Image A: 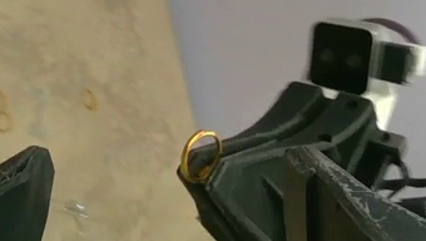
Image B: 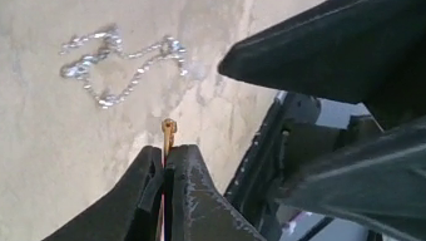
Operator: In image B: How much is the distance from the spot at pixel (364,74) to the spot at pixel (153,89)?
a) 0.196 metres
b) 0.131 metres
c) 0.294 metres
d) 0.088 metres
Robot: a)
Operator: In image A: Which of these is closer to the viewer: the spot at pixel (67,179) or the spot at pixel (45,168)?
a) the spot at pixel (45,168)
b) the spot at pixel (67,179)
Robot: a)
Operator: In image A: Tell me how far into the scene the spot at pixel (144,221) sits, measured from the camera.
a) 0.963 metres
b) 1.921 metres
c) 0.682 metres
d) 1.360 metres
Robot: c)
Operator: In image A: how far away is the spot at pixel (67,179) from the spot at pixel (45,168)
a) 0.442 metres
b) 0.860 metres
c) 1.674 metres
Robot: a)
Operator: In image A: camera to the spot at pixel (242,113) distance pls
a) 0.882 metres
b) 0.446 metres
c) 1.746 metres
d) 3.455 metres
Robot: a)
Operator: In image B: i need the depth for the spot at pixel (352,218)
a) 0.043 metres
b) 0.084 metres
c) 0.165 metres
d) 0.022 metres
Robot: c)
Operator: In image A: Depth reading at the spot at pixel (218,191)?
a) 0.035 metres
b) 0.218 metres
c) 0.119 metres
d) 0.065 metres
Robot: b)
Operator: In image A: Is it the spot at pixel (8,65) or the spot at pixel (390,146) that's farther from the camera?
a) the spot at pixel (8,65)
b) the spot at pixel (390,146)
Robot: a)
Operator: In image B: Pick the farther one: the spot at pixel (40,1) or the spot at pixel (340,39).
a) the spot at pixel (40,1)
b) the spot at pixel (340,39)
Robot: a)
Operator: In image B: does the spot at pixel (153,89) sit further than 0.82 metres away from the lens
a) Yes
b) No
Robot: b)
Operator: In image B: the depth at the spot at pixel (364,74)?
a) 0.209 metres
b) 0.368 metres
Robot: a)
